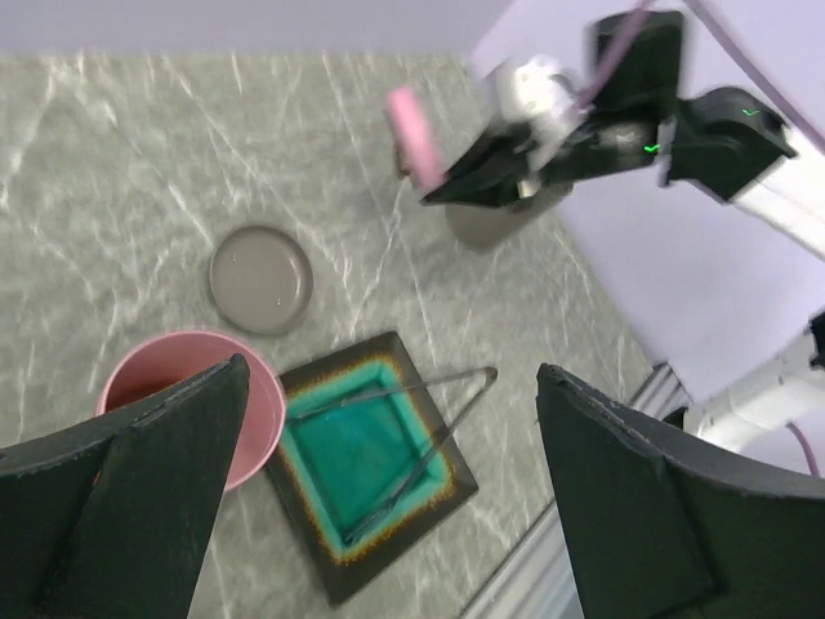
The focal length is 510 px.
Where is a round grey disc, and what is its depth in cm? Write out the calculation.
Pixel: (259, 267)
Endpoints: (261, 225), (261, 333)
Size in pixels = 333 - 225 = 108 px
True size: about 11.3 cm
Depth = focal length * true size / size in pixels = 510 * 11.3 / 108 = 53.4 cm
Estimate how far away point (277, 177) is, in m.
0.607
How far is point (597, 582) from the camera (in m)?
0.100
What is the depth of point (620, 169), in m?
0.421
